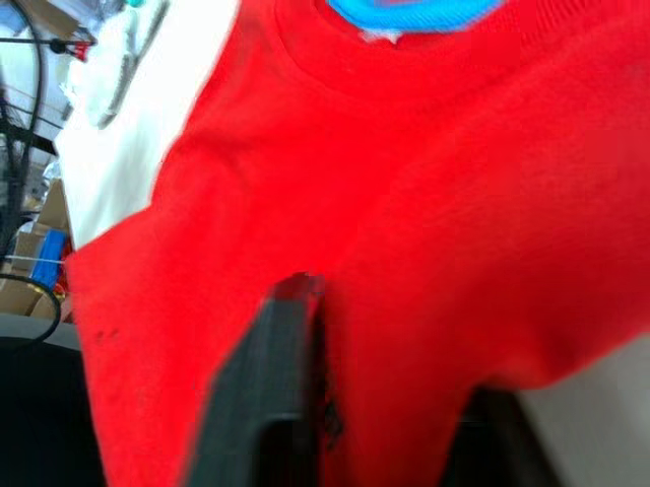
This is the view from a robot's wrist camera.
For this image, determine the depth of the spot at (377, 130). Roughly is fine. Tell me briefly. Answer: The spot at (377, 130) lies at roughly 12cm from the camera.
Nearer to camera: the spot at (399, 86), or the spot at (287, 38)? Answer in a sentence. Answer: Comparing how far the spot at (399, 86) and the spot at (287, 38) are from the camera, the nearer is the spot at (399, 86).
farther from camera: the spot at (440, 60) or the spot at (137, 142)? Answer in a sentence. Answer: Between the spot at (137, 142) and the spot at (440, 60), the one that lies farther from the camera is the spot at (137, 142).
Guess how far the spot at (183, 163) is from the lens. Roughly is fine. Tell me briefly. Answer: From the lens, the spot at (183, 163) is about 21cm away.
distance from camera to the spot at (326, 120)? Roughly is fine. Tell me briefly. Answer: Measured from the camera, the spot at (326, 120) is 14cm away.
